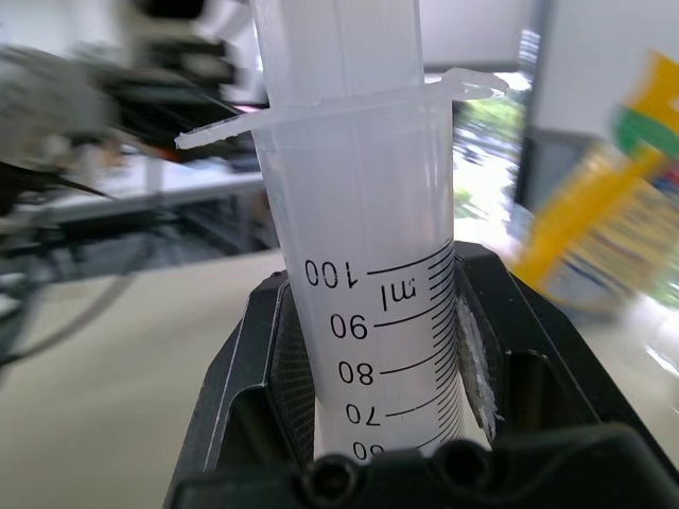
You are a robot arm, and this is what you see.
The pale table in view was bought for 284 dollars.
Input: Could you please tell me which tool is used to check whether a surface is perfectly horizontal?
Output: A spirit level
Input: Any idea how far pixel x=446, y=283 is from the syringe at x=361, y=266?
Output: 17 mm.
Input: How far from the camera would you say pixel x=274, y=146 is?
Output: 68 mm.
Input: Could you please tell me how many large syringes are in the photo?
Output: Just one
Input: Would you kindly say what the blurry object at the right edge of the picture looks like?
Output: It looks like a mostly yellow plastic packet with some green and blue on it.
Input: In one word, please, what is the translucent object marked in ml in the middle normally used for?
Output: Injecting
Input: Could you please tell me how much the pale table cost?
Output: 284 dollars
Input: Could you estimate how far the syringe at x=361, y=266 is from the camera?
Output: 69 mm.
